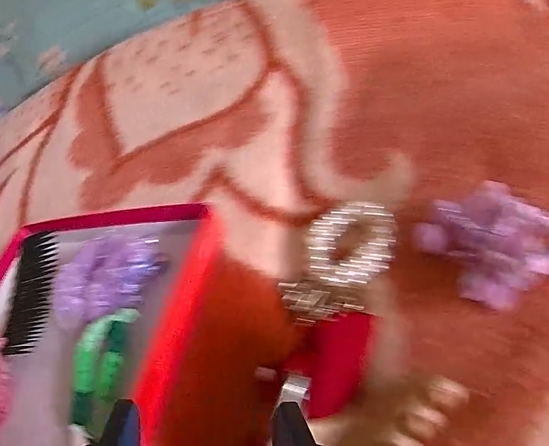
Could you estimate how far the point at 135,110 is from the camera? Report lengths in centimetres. 42.8 cm from the camera.
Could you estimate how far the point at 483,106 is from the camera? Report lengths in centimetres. 27.9 cm from the camera.
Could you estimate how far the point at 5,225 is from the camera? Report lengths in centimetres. 41.1 cm from the camera.
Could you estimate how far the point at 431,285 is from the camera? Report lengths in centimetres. 21.7 cm from the camera.
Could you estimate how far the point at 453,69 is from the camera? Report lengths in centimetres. 31.3 cm from the camera.
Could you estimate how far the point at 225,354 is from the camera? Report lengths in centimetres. 23.8 cm from the camera.
